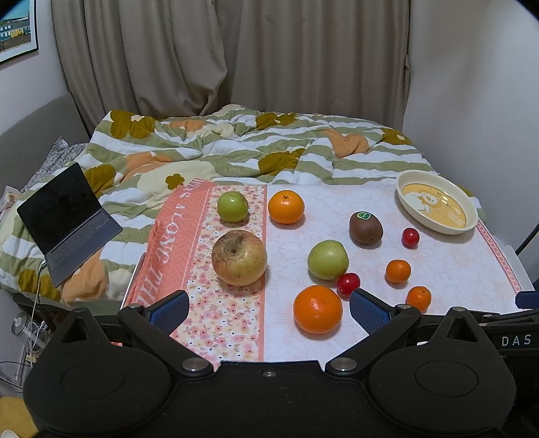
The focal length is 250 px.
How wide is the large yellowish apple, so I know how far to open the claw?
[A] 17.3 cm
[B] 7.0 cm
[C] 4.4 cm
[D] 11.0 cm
[B] 7.0 cm

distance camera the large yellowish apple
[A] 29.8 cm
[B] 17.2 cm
[A] 29.8 cm

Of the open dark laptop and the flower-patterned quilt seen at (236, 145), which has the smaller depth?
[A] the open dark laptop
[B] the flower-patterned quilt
[A] the open dark laptop

